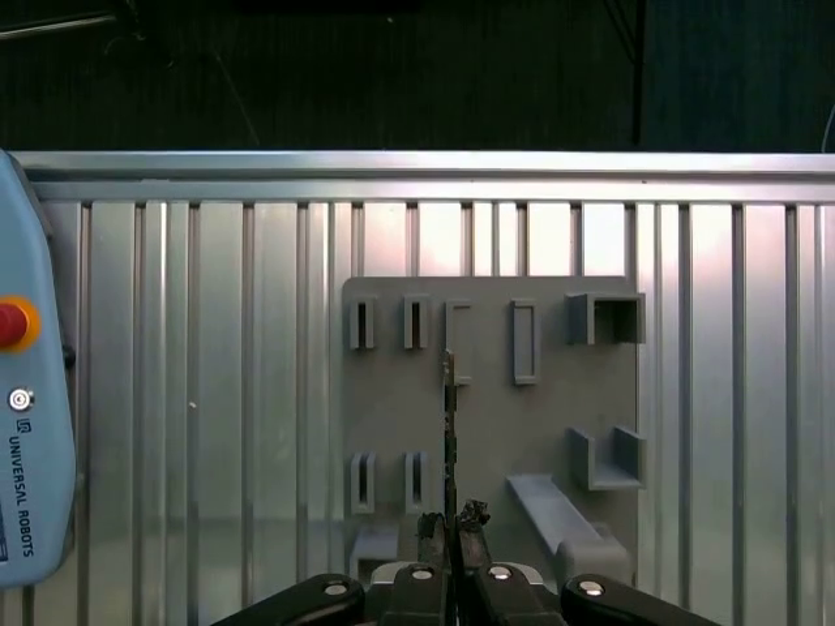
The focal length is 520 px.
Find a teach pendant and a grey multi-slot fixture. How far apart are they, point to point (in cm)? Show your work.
Teach pendant: pixel (26, 416), depth ≈ 33.2 cm
Grey multi-slot fixture: pixel (489, 406), depth ≈ 36.3 cm
Gap in the image plane ≈ 30.5 cm
Depth gap = 36.3 - 33.2 = 3.1 cm
Total distance = √(gap in the image plane² + depth gap²) = √(30.5² + 3.1²) = 30.7 cm
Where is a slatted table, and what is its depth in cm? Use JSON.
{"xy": [731, 391], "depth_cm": 37.1}
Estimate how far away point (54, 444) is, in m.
0.333
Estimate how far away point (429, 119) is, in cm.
116.7
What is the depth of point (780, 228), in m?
0.373
